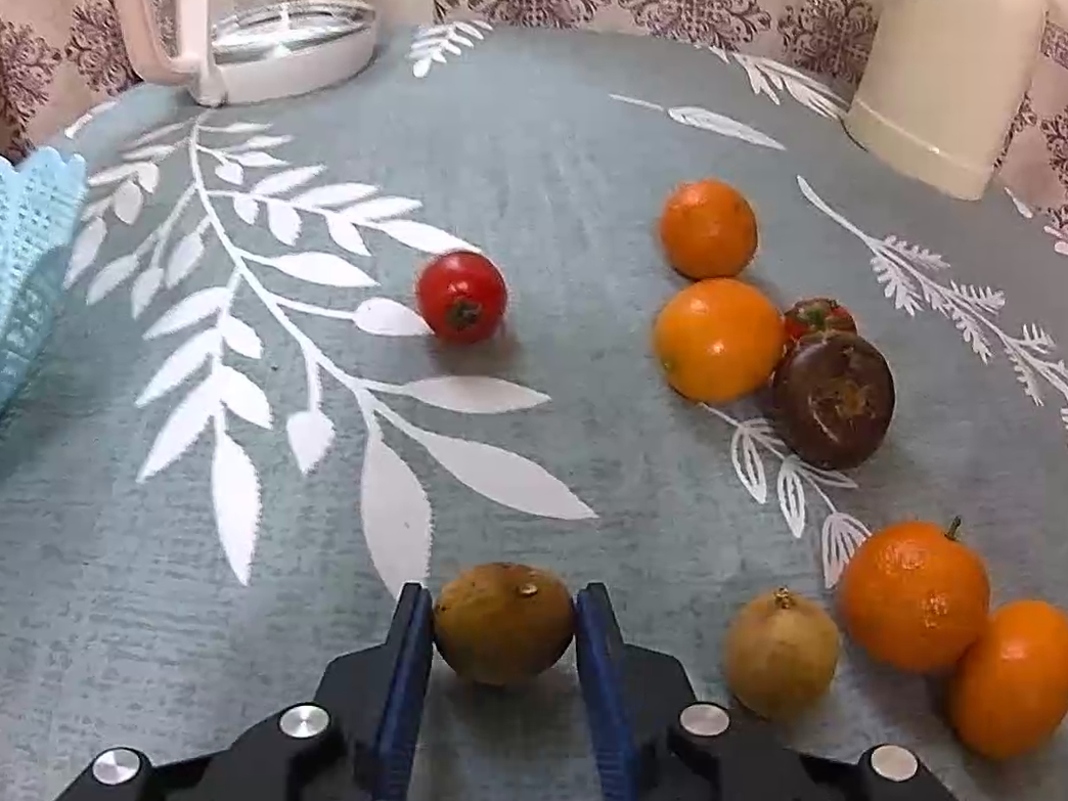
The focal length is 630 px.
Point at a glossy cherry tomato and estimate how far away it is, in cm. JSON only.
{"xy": [462, 285], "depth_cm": 18.7}
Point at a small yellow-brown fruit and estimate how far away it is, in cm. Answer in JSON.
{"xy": [502, 618], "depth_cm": 11.3}
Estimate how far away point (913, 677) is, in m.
0.128
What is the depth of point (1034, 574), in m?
0.148
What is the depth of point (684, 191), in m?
0.217
